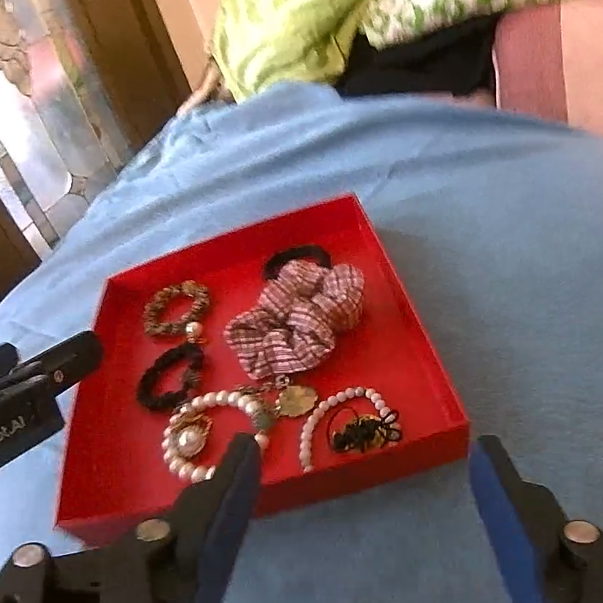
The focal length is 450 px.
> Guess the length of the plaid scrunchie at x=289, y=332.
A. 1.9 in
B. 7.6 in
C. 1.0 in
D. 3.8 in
D.
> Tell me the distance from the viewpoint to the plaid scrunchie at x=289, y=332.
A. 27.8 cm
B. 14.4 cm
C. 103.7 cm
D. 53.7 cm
A.
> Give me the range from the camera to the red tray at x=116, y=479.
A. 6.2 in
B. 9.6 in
B.
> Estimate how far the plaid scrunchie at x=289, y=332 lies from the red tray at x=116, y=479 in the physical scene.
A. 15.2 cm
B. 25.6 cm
A.
